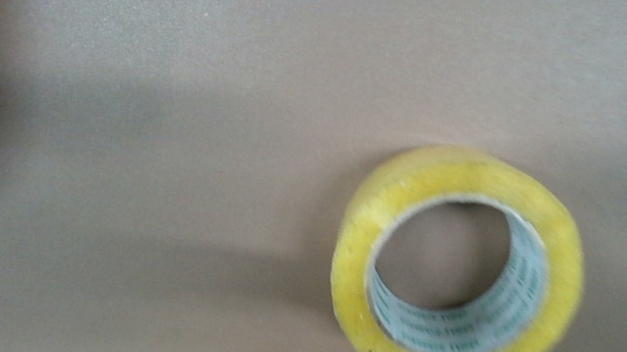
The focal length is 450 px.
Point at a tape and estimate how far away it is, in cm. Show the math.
Pixel: (432, 350)
Edges: (339, 237), (577, 305)
Apparent size = √((577 − 339)² + (305 − 237)²) = 248 px
True size ≈ 11.0 cm
Distance from the camera = focal length × true size / apparent size = 450 × 11.0 / 248 = 20.0 cm
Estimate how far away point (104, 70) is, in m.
0.22
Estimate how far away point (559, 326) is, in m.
0.20
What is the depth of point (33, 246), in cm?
24.2
